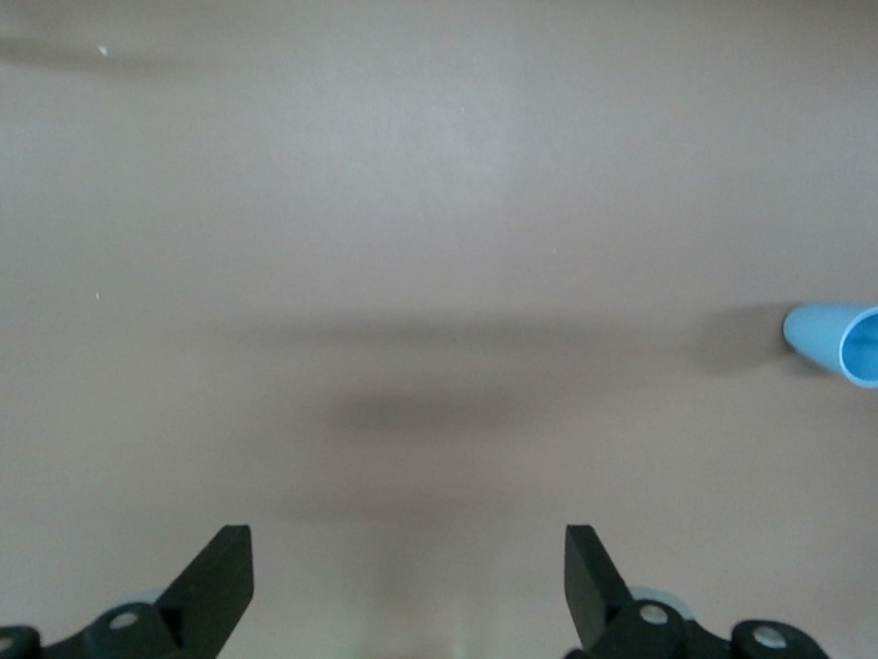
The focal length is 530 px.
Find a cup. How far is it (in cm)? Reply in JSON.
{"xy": [834, 342], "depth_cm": 52.3}
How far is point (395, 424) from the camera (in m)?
0.619
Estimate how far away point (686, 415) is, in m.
0.630
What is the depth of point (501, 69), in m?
0.538
